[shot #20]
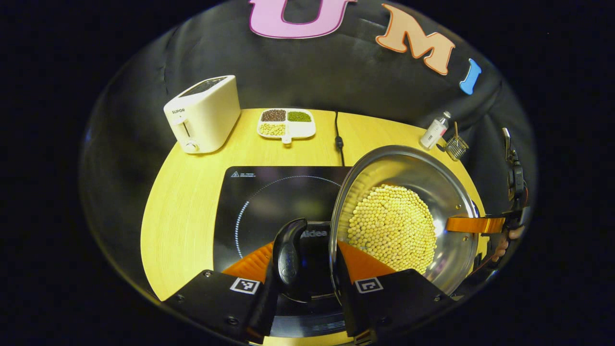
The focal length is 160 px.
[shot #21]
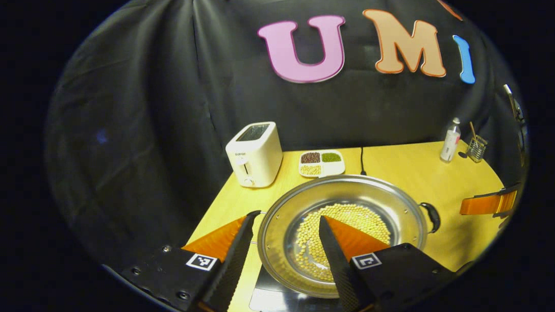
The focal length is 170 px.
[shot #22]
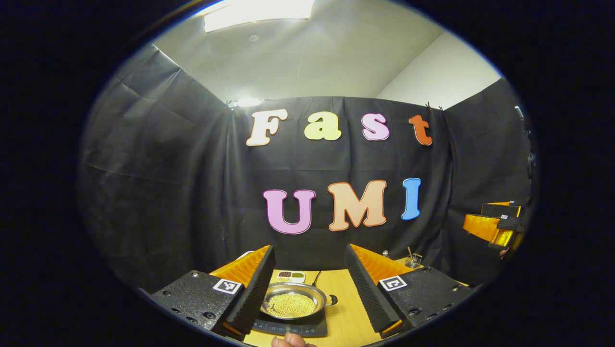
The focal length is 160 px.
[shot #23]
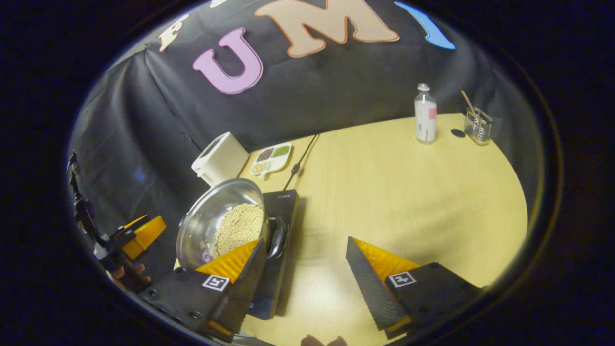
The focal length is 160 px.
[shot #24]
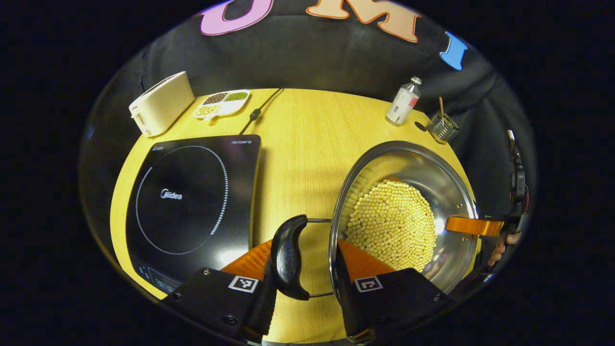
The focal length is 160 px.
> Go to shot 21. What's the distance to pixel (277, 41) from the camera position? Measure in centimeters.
41.0
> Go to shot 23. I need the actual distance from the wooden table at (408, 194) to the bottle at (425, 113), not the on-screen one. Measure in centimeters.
24.4
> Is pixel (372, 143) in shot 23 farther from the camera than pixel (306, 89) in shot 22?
nope
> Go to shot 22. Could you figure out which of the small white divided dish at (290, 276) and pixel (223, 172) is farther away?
pixel (223, 172)
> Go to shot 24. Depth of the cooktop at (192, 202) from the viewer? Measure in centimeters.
15.1
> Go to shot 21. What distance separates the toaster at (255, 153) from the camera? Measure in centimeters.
41.8
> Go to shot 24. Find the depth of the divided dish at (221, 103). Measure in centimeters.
32.6
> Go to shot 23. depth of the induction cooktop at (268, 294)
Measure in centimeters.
18.6
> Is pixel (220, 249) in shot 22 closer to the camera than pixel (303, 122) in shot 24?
nope
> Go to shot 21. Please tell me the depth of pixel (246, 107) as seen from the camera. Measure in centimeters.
58.9
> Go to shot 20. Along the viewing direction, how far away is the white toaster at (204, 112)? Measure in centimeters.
21.8
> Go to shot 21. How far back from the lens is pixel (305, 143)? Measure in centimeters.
62.9
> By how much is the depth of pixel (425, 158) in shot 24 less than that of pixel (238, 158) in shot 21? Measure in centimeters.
26.4
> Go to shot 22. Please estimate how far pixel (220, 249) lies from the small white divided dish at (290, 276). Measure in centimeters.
47.4
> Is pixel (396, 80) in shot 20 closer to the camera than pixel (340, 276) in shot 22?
yep
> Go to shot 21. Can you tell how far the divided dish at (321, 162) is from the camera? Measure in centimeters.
53.1
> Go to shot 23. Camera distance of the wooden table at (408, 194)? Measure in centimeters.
29.7
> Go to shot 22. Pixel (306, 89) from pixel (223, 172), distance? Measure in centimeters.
221.0
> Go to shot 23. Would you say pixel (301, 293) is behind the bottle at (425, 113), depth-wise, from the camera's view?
nope
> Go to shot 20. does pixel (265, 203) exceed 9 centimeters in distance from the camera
yep
